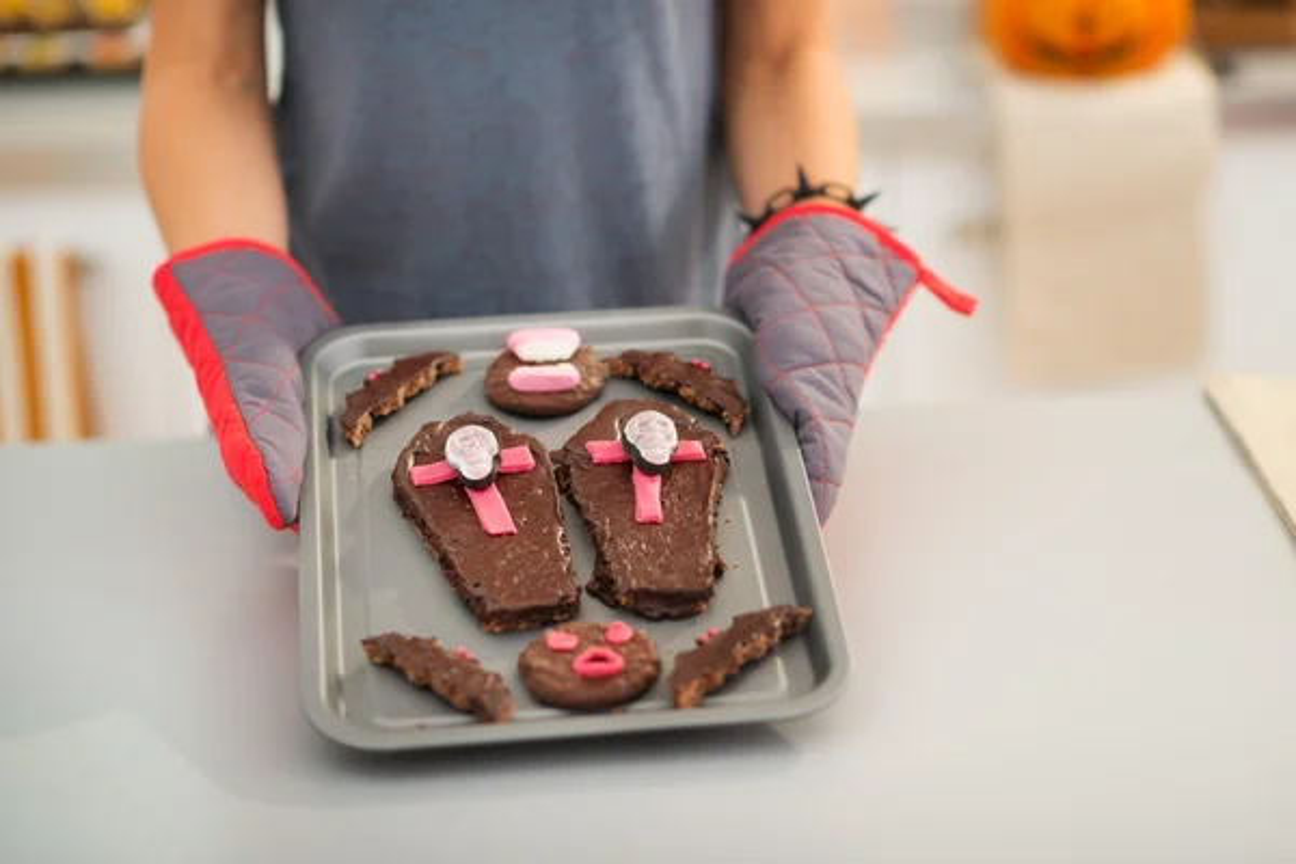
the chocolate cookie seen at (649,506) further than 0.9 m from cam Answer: yes
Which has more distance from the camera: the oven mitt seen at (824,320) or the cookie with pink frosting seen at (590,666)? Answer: oven mitt
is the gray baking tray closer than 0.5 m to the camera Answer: no
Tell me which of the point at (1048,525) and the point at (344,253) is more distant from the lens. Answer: point at (344,253)
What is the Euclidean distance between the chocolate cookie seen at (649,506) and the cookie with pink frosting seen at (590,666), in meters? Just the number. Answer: 0.11
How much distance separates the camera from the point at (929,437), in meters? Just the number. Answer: 1.37
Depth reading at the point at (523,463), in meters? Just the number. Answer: 1.24
